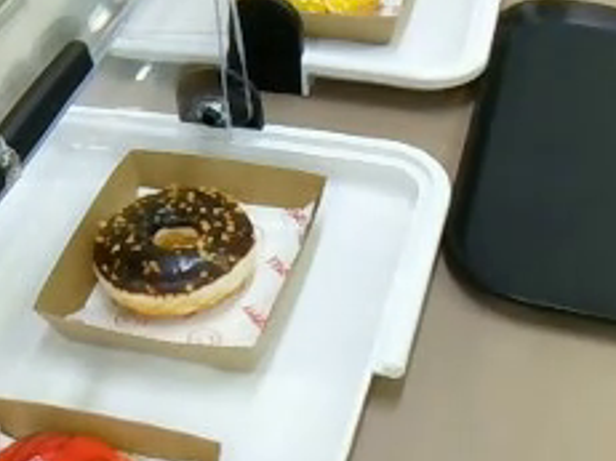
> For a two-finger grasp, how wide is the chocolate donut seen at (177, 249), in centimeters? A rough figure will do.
Around 9 centimeters
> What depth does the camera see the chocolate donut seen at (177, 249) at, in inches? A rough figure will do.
Around 21 inches
